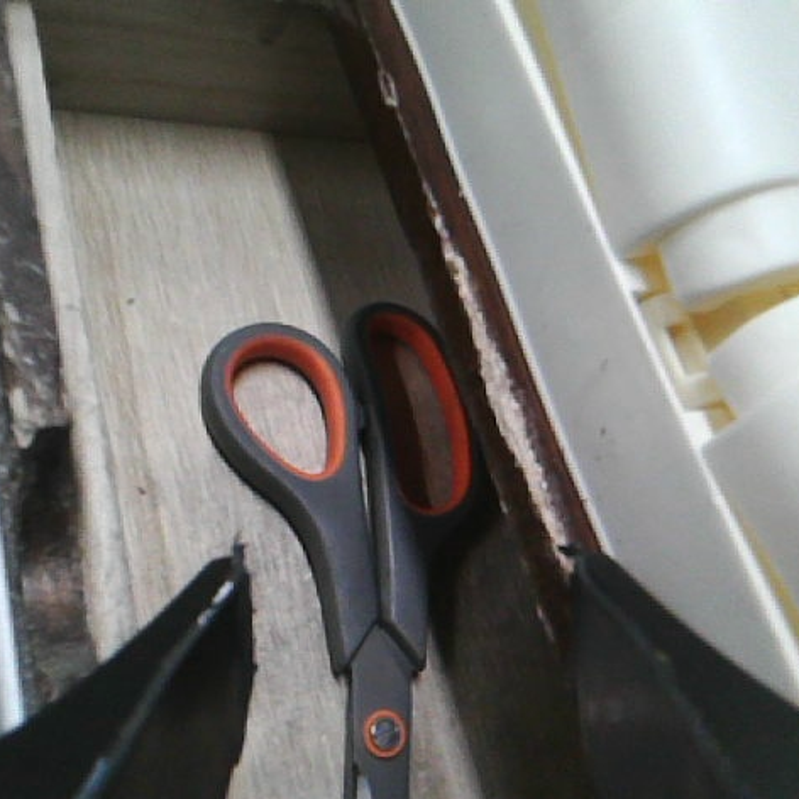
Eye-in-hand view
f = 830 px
- lateral delta fingertips to the scissors
- Just about 0.5in to the left.
- what depth is the scissors at
- About 8.4in from the camera.
